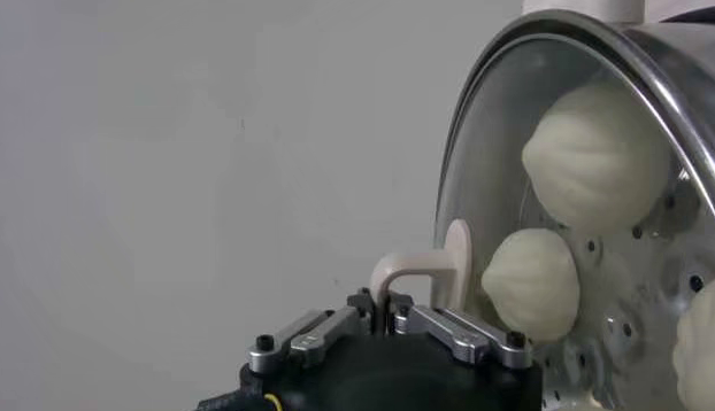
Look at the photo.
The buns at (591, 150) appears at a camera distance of 168 mm.
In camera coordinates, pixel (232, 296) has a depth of 552 mm.
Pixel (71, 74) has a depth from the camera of 533 mm.
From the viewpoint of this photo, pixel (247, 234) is 545 mm away.
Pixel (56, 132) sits 540 mm from the camera.
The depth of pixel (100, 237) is 549 mm.
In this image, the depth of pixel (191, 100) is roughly 533 mm.
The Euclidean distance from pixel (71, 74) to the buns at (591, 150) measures 647 mm.
